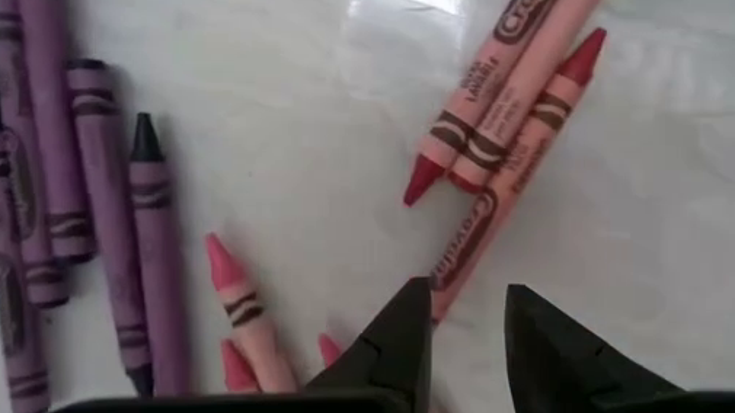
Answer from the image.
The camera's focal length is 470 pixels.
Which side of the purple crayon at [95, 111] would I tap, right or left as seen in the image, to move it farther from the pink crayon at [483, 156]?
Right.

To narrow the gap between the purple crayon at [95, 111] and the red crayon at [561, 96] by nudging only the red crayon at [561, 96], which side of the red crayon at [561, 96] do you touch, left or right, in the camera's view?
Right.

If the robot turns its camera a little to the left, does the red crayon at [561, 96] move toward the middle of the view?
No.

